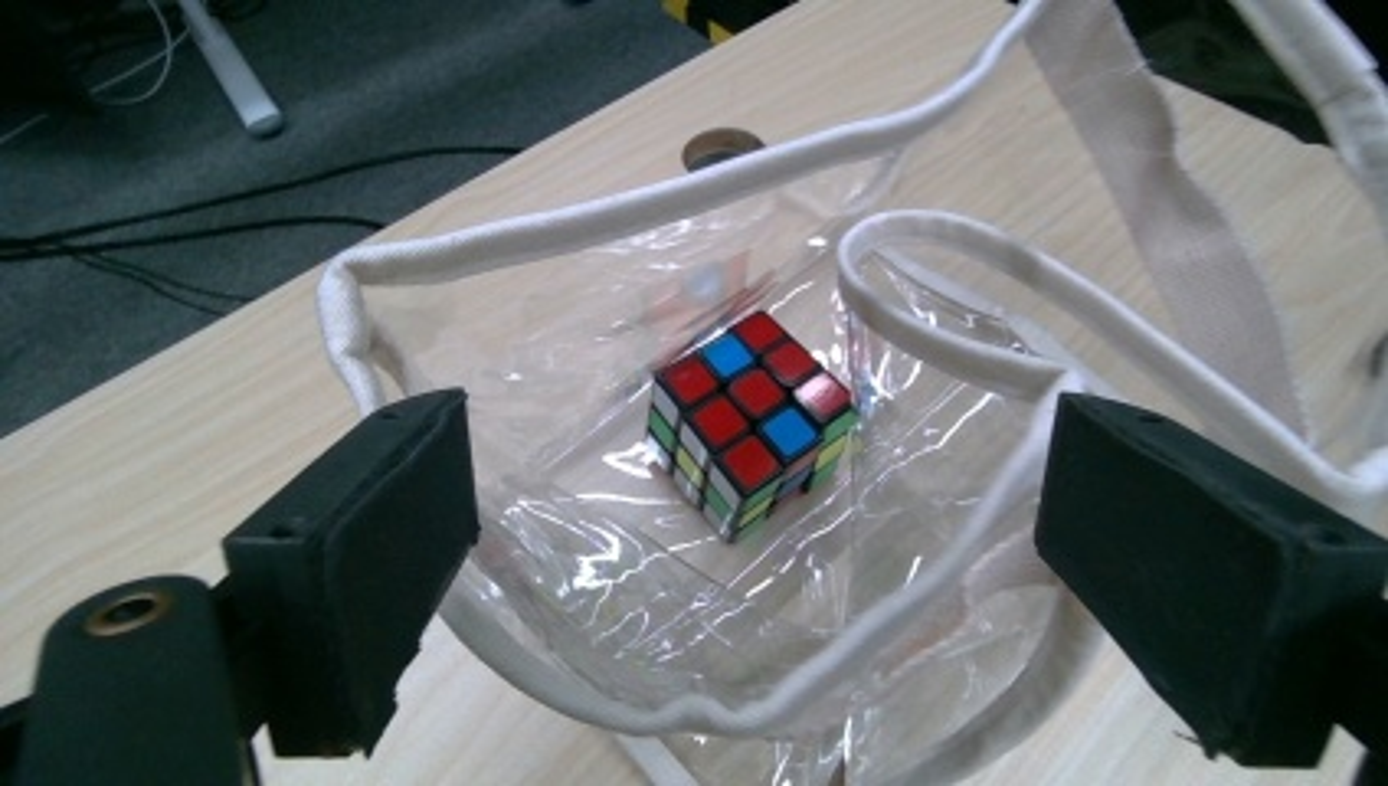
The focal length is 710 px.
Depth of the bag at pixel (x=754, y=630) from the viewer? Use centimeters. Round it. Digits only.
27
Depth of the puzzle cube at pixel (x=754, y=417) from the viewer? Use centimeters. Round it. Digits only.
27
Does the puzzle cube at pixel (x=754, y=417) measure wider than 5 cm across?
Yes.
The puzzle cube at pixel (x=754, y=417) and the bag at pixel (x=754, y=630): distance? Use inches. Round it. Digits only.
3
